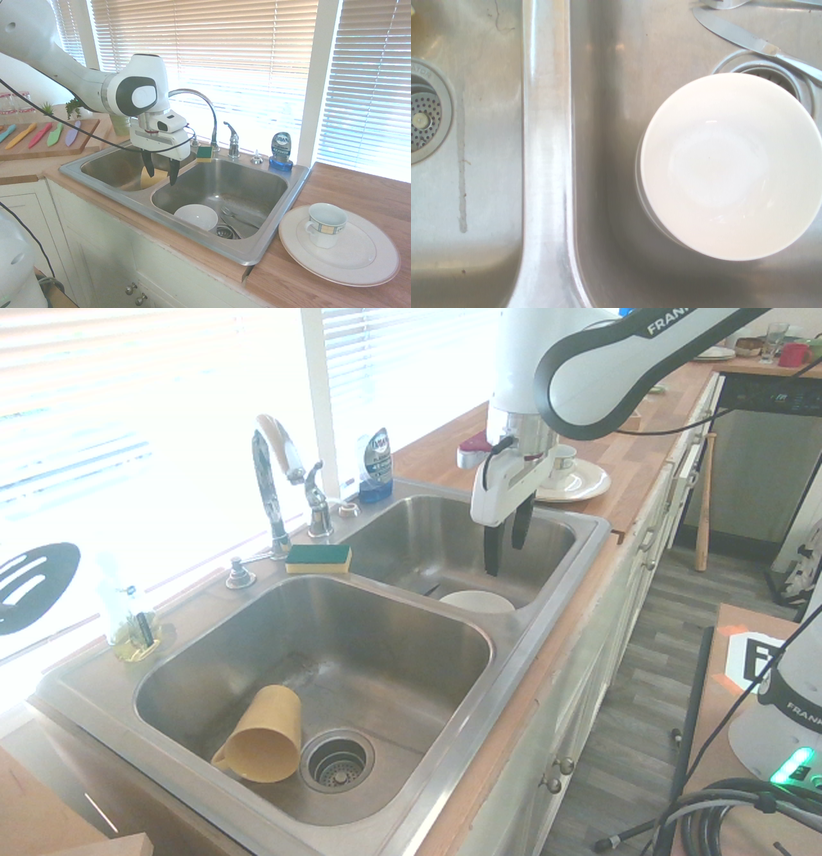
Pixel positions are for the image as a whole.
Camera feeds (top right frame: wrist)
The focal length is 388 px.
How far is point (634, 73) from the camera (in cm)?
41.6
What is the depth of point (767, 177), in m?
0.341
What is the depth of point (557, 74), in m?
0.220
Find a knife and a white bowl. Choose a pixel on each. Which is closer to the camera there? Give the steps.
Knife: at (757, 44), depth ~ 41.7 cm
White bowl: at (731, 165), depth ~ 35.0 cm
Comparison: 35.0 < 41.7
Answer: white bowl
